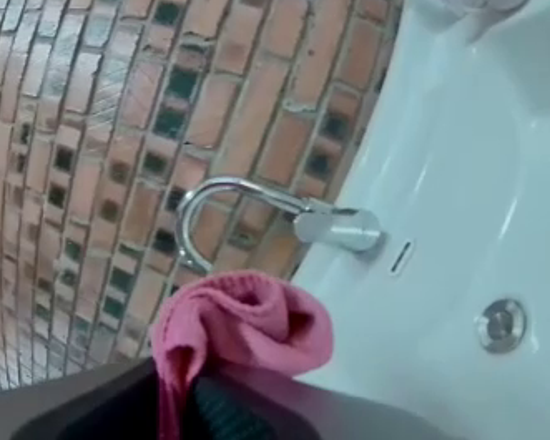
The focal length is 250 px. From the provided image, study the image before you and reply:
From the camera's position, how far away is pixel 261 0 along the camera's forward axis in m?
0.340

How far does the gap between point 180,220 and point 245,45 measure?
0.289m

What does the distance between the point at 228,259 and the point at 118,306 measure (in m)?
0.258

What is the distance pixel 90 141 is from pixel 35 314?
0.482 meters

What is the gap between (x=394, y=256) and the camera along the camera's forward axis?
13.33 inches

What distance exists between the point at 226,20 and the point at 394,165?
1.082 feet

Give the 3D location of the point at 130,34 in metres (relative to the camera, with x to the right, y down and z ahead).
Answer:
(-0.209, -0.320, 0.314)

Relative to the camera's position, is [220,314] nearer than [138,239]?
Yes

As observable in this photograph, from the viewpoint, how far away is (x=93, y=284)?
1.341 ft

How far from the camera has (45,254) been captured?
376 millimetres

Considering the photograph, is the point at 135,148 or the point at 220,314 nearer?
the point at 220,314

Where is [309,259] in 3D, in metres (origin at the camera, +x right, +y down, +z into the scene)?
(0.060, 0.066, 0.442)

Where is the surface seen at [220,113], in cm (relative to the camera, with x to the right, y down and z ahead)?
(-7.7, -16.7, 37.3)

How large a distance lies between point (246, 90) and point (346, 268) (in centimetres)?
30.6

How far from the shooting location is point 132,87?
0.336m

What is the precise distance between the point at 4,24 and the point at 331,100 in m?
0.677

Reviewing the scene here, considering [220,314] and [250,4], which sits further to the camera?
[250,4]

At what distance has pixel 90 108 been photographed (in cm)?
33.0

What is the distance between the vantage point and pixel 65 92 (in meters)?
0.312

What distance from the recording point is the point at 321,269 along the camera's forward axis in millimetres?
425

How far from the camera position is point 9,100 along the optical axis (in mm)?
284
